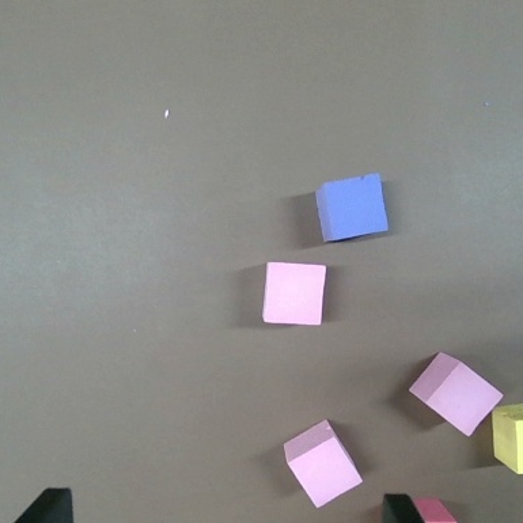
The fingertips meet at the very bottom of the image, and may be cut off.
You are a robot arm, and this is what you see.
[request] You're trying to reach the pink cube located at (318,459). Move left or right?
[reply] Confirmed: right.
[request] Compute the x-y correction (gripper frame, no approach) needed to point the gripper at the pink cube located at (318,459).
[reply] Move the gripper 2.8 in to the right and 4.8 in down.
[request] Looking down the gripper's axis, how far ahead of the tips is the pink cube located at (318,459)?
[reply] Estimated 15.7 in.
